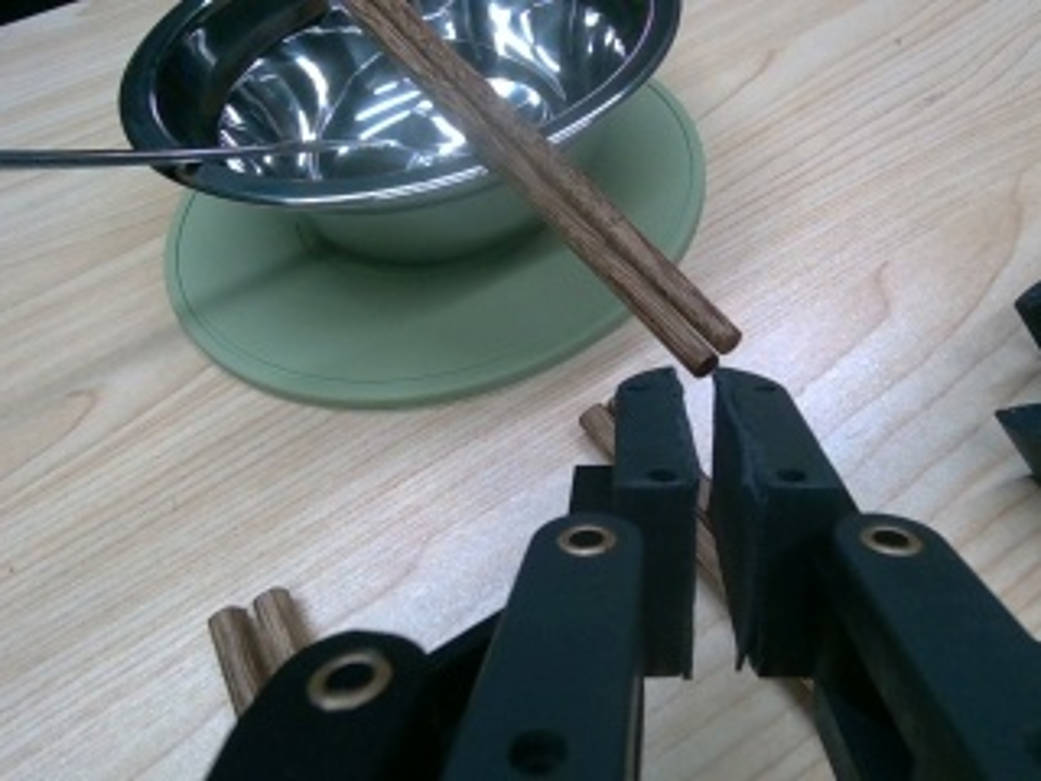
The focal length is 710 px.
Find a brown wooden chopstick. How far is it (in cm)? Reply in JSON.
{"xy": [688, 323], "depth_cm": 9.9}
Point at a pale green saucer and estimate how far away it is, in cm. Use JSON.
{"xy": [339, 330], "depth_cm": 18.3}
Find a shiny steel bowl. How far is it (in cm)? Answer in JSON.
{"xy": [252, 73], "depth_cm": 19.6}
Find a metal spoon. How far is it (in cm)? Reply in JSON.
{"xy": [69, 161], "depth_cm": 12.8}
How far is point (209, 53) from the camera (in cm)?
18.8
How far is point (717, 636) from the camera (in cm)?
13.5
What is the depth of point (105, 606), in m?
0.149
